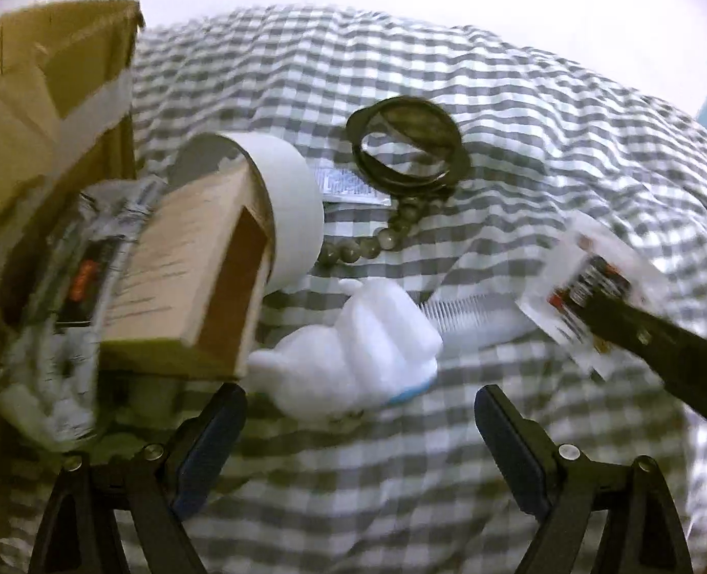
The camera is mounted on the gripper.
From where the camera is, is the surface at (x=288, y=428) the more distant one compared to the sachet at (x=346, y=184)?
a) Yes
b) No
b)
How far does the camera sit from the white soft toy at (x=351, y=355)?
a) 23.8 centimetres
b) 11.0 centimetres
b)
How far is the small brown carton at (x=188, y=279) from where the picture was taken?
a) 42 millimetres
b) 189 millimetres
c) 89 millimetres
c)
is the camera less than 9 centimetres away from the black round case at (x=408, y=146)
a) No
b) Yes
a)
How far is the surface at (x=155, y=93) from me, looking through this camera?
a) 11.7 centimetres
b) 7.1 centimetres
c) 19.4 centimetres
c)
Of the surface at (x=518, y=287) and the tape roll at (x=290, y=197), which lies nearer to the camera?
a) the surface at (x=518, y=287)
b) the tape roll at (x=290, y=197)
b)
